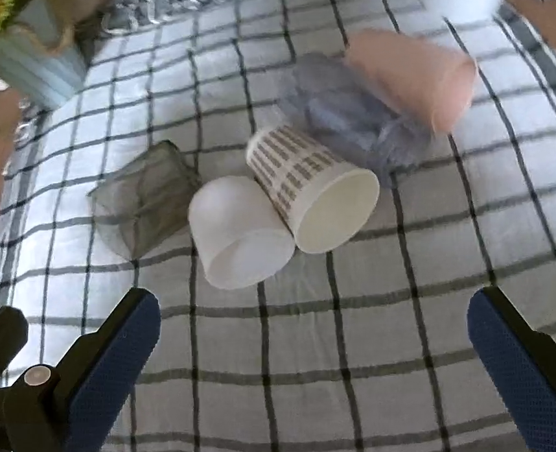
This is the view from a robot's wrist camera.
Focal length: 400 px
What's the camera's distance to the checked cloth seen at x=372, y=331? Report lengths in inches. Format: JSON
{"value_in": 10.7}
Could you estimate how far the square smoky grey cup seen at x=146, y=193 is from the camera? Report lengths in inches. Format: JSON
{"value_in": 14.5}
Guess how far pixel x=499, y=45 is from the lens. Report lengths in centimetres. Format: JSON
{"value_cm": 33.9}
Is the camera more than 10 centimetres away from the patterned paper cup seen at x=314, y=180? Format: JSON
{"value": true}
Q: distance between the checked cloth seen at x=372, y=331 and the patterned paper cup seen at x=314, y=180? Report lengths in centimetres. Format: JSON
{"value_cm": 11.4}
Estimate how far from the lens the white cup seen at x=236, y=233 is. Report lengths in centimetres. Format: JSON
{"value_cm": 25.8}
